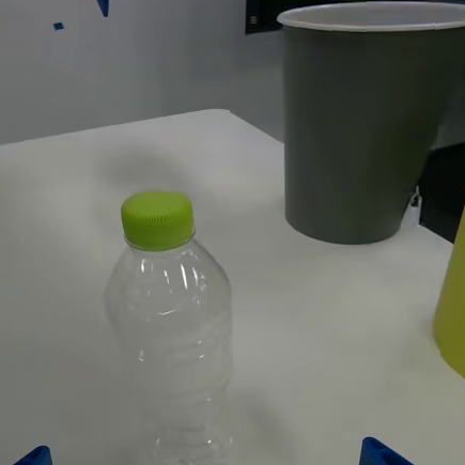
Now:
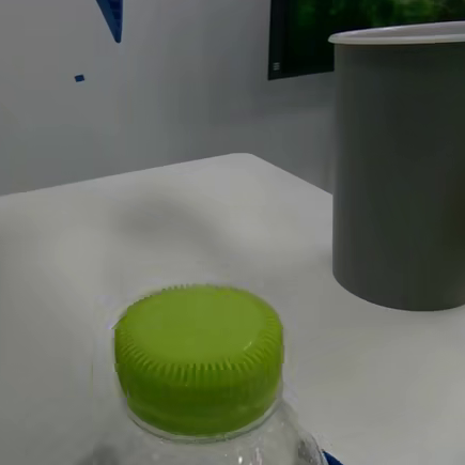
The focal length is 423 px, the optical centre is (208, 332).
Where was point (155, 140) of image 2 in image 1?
[133, 92]
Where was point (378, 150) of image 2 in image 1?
[314, 112]
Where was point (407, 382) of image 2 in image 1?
[329, 292]
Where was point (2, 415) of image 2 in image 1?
[20, 314]
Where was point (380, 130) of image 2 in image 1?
[314, 96]
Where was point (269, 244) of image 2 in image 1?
[234, 191]
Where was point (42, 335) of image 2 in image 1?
[45, 259]
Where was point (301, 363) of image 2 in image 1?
[252, 280]
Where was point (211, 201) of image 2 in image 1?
[185, 153]
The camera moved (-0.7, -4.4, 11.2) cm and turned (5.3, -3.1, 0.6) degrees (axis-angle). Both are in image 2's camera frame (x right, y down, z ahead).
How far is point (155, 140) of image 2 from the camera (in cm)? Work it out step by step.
Match in image 1: (133, 92)
Lens distortion: small
Without the rotation = (133, 92) rotated by (-5.3, 3.1, -0.6) degrees = (157, 144)
Parallax in y = 144 - 140 = 4 px, too small to triangulate
Depth: about 167.5 cm
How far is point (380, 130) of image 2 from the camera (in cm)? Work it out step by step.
Match in image 1: (314, 96)
Lens distortion: small
Without the rotation = (314, 96) rotated by (-5.3, 3.1, -0.6) degrees = (331, 141)
Parallax in x = 331 - 380 = -49 px
Pixels from centre = 331 - 208 = 123 px
Depth = (focal length * move right - pixels from centre * move ahead) / parallax = (423 * (-0.7) - 123 * 11.2) / (-49) = (-296.1 - 1377.6) / (-49) = -1673.7 / (-49) = 34.2 cm
